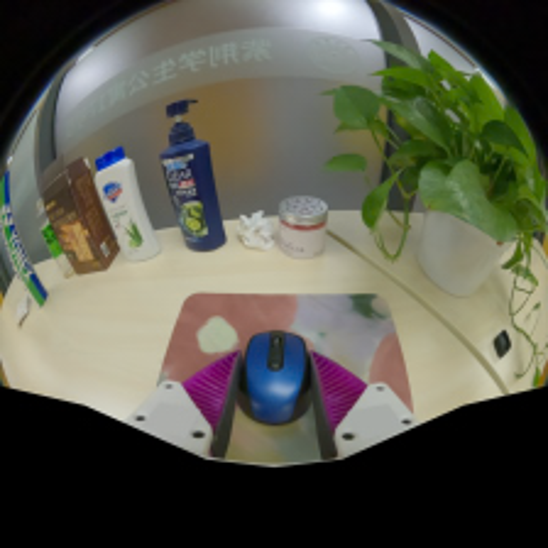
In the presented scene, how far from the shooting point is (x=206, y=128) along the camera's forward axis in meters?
0.350

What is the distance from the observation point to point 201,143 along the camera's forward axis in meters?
0.230

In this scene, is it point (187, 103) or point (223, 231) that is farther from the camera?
point (223, 231)

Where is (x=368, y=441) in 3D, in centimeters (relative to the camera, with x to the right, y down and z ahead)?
(3.5, 6.3, 5.4)

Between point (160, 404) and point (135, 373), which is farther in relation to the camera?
point (135, 373)

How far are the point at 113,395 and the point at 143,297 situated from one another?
15.2 cm

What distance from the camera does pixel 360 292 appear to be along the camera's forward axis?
0.258m

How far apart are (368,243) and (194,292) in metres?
0.282

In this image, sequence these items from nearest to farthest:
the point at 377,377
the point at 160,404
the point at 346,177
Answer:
the point at 160,404, the point at 377,377, the point at 346,177

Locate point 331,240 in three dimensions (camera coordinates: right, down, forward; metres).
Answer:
(0.094, -0.053, 0.341)

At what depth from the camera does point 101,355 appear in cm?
19.2

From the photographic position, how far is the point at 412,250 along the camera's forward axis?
317 millimetres

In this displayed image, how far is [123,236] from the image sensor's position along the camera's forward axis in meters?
0.288

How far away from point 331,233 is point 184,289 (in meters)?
0.255

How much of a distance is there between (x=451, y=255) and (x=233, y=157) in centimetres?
43.5

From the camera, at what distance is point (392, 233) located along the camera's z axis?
35.5 centimetres

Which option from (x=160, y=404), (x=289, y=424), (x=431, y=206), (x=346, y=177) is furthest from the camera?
(x=346, y=177)

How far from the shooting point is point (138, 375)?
0.595 feet

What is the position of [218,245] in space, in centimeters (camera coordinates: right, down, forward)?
(-8.9, -4.4, 33.5)

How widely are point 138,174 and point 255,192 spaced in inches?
11.56

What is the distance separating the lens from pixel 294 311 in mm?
240

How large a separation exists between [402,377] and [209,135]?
1.675 ft

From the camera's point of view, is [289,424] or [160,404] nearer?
[160,404]
